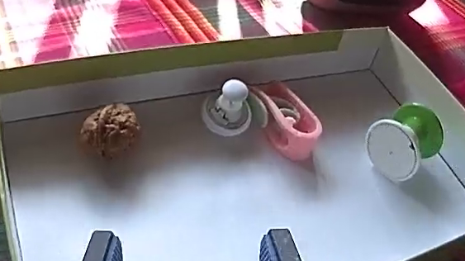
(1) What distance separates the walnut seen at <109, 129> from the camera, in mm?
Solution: 230 millimetres or so.
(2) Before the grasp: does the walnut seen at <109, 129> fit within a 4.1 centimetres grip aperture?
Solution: Yes
